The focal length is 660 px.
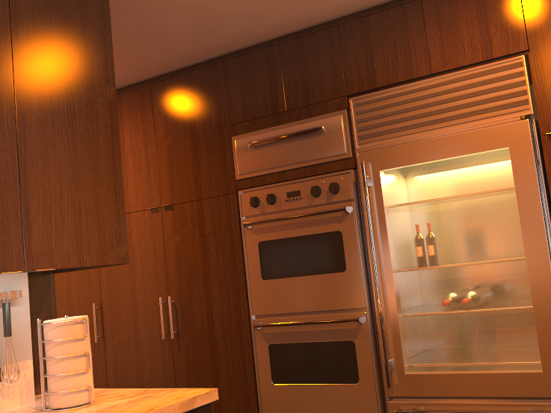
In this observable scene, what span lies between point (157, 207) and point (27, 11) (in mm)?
2017

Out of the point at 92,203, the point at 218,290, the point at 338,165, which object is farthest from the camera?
the point at 218,290

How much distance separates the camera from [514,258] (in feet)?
9.72

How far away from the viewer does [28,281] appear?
99.6 inches

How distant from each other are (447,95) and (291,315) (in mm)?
1440

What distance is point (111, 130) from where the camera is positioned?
2.55 m

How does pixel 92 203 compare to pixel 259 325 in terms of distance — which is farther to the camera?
pixel 259 325

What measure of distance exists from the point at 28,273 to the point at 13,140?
69 centimetres

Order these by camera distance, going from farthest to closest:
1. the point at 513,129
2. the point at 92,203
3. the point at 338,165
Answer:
the point at 338,165, the point at 513,129, the point at 92,203

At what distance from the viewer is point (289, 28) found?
364 centimetres

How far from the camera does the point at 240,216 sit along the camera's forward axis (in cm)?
386

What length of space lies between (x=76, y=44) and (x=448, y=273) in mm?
1929

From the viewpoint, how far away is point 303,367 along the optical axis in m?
3.58

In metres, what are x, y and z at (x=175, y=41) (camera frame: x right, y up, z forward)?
(-0.55, 0.91, 3.67)

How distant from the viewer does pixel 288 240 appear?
3.64 metres

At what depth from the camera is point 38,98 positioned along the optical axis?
230 centimetres

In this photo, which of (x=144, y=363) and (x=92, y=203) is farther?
(x=144, y=363)

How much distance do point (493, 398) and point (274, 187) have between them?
156 cm

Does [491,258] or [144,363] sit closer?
[491,258]

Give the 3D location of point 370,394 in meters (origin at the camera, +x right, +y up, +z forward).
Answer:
(0.48, -0.95, 3.35)

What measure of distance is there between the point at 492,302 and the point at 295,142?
1.34m

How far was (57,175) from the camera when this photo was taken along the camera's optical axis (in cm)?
232

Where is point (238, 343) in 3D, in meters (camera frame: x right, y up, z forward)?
(-0.21, -0.78, 3.84)
